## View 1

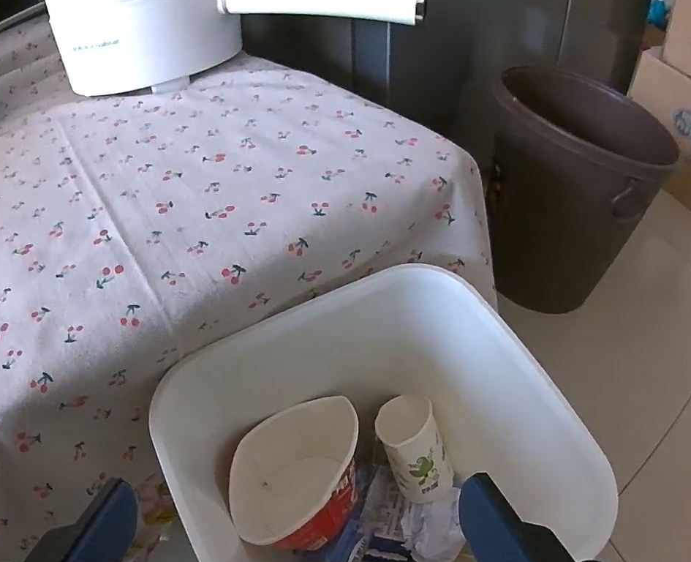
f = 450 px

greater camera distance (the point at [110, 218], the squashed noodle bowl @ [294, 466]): squashed noodle bowl @ [294, 466]
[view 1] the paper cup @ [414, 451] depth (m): 0.339
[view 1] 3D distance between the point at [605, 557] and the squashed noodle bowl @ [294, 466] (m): 0.399
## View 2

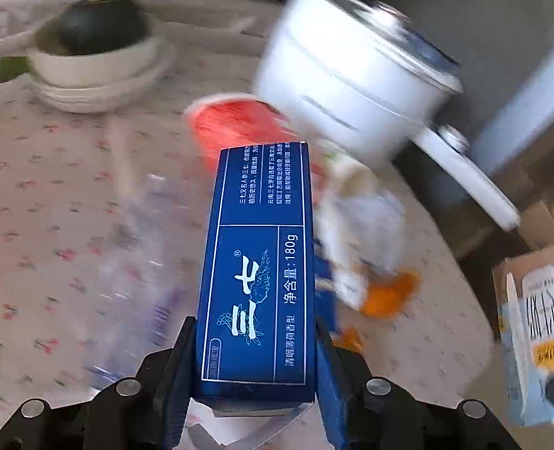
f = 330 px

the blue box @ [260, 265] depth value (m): 0.116
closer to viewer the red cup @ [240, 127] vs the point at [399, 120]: red cup @ [240, 127]
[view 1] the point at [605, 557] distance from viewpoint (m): 0.394
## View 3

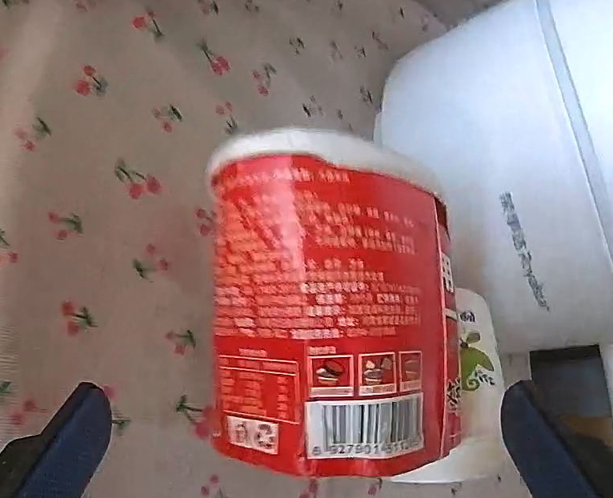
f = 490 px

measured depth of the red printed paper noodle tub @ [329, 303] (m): 0.123
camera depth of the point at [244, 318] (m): 0.130
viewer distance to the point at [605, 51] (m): 0.173
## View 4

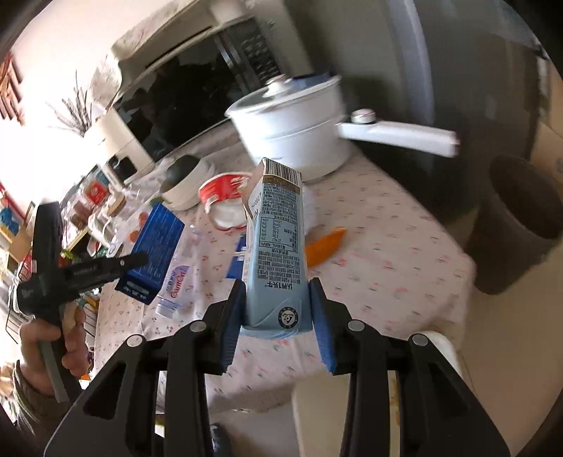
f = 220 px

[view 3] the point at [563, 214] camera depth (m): 0.197
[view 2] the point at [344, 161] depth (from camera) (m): 0.313
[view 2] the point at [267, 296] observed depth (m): 0.109
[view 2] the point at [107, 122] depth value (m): 0.323
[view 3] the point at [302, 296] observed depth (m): 0.123
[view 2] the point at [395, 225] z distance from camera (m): 0.331
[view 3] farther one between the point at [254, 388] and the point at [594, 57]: point at [594, 57]
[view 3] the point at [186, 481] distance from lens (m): 0.162
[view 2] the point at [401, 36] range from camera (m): 0.363
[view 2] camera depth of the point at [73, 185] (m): 0.267
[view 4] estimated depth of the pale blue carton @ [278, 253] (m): 0.131
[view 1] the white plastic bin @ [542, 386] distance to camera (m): 0.252
